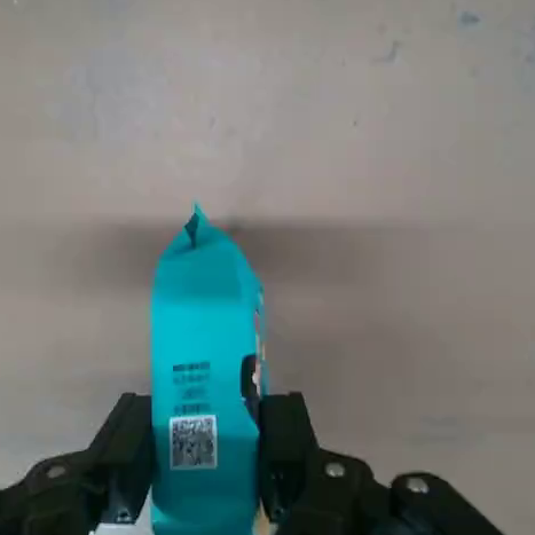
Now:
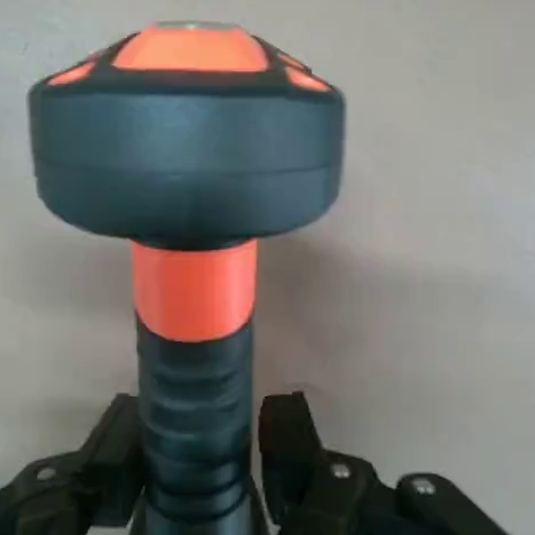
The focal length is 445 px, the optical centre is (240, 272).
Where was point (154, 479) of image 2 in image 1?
on the gripper
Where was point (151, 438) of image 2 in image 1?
on the gripper
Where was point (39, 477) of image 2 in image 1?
on the gripper
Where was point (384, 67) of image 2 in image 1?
out of view
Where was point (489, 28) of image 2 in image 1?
out of view
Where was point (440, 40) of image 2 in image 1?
out of view
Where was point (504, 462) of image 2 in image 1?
out of view
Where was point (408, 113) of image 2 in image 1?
out of view
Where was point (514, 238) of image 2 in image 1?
out of view
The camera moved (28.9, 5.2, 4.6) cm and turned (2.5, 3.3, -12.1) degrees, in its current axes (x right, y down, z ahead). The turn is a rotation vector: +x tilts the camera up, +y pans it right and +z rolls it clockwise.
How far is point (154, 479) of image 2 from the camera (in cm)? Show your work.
In image 1: it moves with the camera, so can't triangulate
Estimated depth ≈ 10.8 cm
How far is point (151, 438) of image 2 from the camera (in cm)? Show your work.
In image 1: it moves with the camera, so can't triangulate
Estimated depth ≈ 10.4 cm
